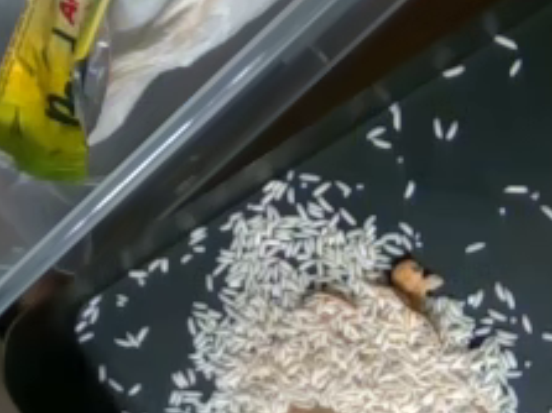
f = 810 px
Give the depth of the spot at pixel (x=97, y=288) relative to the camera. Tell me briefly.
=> I'd say 0.291 meters.
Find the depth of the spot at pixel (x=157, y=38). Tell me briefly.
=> 0.254 meters, roughly.
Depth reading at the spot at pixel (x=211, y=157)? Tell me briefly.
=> Around 0.277 meters.
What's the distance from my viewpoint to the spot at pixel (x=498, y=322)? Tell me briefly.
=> 0.269 meters.
